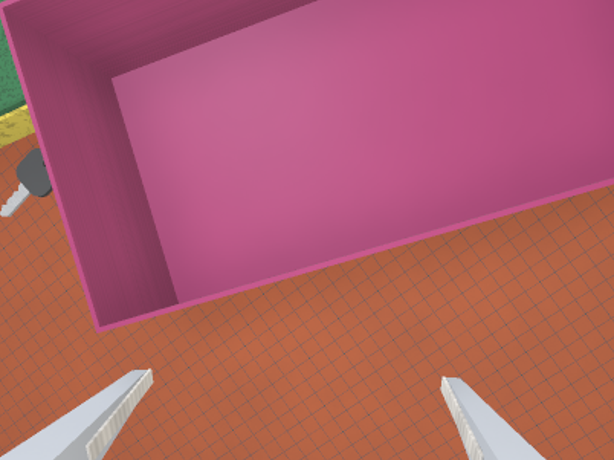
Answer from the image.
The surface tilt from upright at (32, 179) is 90°.
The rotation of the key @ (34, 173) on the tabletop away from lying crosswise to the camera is 43°.
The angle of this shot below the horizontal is 80°.
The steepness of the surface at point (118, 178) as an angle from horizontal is 90°.
